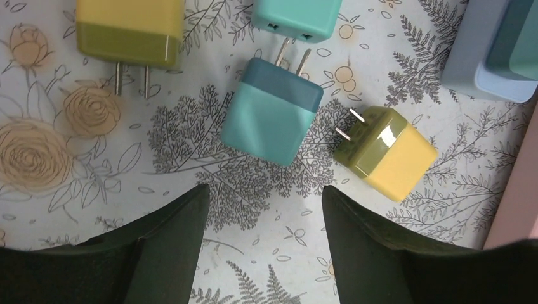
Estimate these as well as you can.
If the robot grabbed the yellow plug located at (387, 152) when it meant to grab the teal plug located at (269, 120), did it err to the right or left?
right

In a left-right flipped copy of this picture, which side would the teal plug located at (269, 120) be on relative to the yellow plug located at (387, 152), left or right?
right

